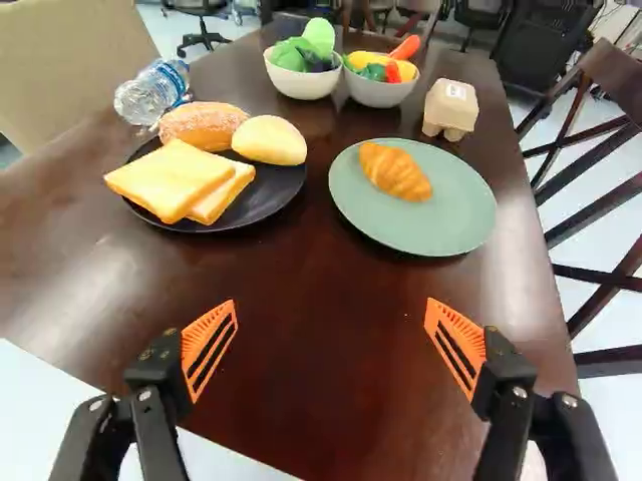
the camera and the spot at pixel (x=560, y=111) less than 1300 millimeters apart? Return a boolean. false
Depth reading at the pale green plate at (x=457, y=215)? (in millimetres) 354 millimeters
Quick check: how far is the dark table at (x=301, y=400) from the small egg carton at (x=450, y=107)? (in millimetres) 525 millimeters
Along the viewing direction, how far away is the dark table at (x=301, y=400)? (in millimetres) 212 millimeters
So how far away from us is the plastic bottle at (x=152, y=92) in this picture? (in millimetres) 398 millimeters
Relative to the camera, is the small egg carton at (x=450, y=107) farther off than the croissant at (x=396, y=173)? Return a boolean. true
